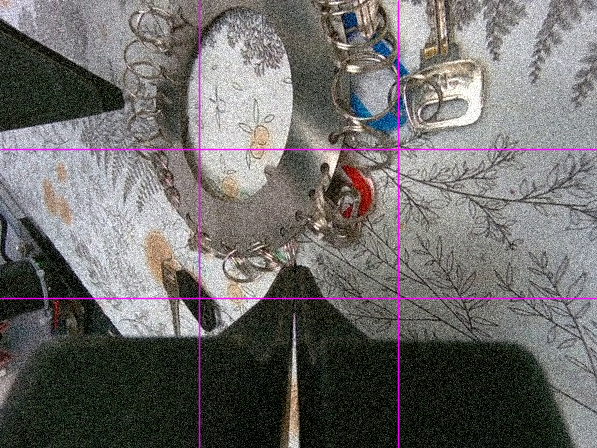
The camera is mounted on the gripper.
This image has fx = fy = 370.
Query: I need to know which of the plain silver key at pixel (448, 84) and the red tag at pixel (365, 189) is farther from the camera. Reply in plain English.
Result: It's the red tag.
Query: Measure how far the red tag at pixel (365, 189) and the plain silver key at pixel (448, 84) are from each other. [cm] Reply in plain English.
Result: Just about 4.6cm.
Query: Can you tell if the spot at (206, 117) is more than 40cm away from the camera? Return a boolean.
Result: false
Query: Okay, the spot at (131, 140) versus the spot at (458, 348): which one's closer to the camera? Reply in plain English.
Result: The spot at (458, 348), by the look of it.
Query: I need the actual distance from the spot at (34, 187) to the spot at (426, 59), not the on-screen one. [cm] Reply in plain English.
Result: Around 45.5cm, point to point.
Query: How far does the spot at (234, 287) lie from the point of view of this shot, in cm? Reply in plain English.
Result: Maybe 20.9cm.
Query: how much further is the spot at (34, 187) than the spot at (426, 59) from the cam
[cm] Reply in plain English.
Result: Around 29.7cm, I think.
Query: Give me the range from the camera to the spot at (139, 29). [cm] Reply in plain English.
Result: 21.9cm.
